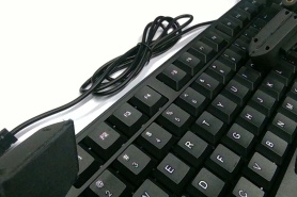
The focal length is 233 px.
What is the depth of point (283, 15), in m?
0.169
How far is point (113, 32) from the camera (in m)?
0.221
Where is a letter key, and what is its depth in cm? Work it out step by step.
Position in the image: (191, 145)
Edge pixels: (179, 139), (203, 157)
Apparent size = √((203 − 179)² + (157 − 139)²) = 30 px
Actual size ≈ 1.7 cm
Depth = focal length × actual size ÷ apparent size = 233 × 1.7 ÷ 30 = 13.2 cm
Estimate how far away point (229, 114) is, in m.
0.148
